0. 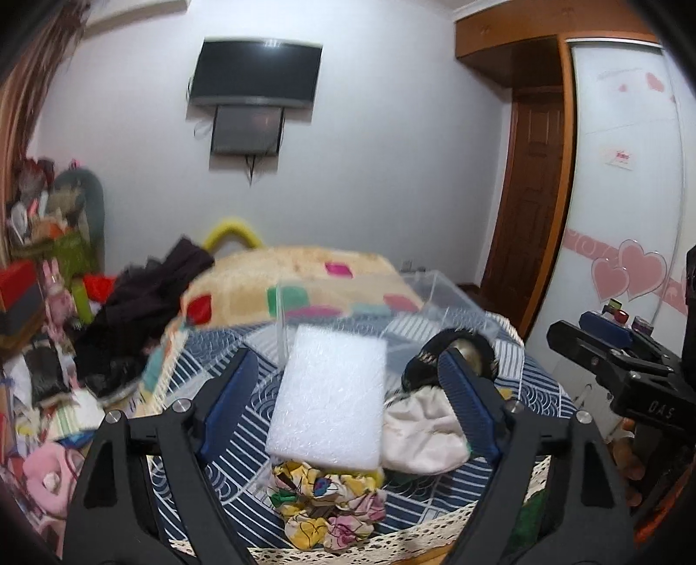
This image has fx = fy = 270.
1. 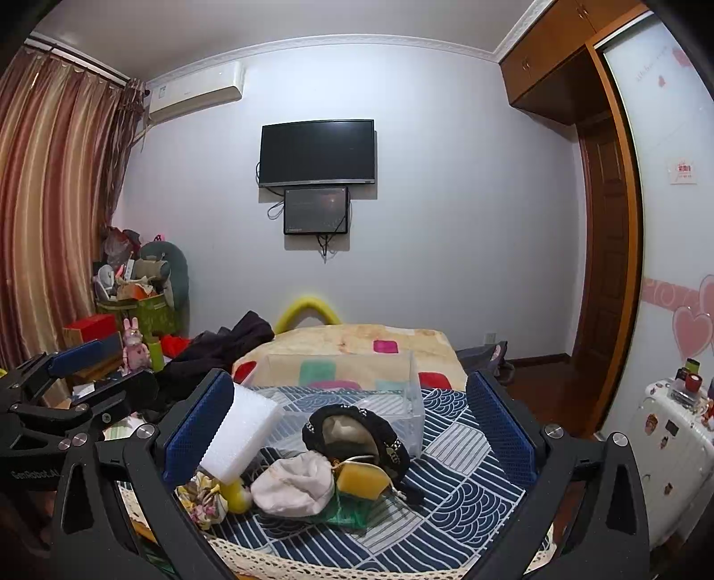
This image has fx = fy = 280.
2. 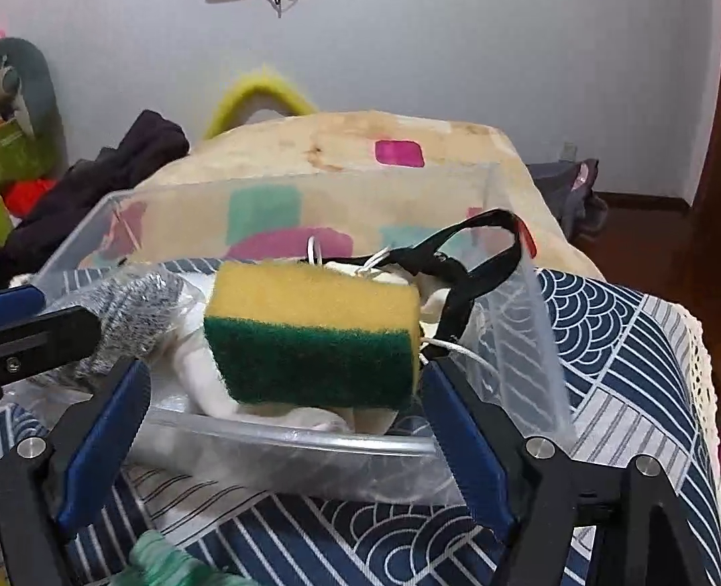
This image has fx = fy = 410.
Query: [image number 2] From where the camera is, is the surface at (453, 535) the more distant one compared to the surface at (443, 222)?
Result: Nope.
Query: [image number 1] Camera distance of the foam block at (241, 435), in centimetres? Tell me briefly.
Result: That's 24.0 cm.
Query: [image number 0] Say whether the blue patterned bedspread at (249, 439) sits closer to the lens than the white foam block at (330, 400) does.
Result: Nope.
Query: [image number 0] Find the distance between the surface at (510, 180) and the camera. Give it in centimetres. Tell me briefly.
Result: 191.4 cm.
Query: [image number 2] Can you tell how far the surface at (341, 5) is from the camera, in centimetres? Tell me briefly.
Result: Approximately 117.7 cm.
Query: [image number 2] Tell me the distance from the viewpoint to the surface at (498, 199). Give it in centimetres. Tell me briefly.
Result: Roughly 20.1 cm.
